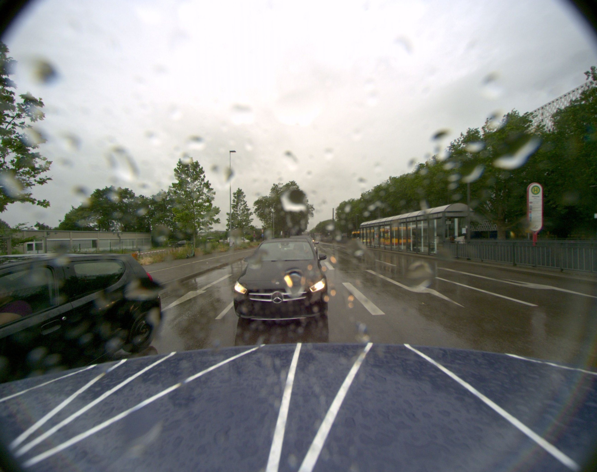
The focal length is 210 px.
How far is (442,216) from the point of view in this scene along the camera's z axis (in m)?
12.2

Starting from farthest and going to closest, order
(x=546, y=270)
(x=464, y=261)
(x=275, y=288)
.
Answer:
(x=464, y=261), (x=546, y=270), (x=275, y=288)

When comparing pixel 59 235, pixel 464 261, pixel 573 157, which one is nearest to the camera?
pixel 464 261

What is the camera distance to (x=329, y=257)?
16.5 metres

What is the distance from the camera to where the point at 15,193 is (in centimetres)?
678

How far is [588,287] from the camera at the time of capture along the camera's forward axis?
5612 millimetres

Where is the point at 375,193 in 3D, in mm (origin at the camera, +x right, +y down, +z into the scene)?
(25535, -15085, 70266)

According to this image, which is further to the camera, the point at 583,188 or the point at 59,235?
the point at 59,235

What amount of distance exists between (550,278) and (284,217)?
56.1 m

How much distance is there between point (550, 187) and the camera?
26.2 m

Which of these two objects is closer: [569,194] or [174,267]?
[174,267]

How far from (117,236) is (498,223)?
7287 cm

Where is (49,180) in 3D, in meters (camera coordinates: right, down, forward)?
(-9.47, -2.19, 7.93)

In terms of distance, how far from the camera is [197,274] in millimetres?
9785

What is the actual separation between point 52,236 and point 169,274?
41.0m

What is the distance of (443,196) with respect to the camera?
4247 centimetres

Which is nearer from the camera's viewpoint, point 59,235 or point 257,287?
point 257,287

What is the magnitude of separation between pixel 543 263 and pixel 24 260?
30.6 metres

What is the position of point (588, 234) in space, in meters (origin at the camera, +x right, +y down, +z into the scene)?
(47.49, -0.70, 34.49)

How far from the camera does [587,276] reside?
604 cm

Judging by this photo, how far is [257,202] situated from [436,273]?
2198 inches

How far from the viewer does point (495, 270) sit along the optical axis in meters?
8.26

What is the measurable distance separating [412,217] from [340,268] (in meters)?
8.28
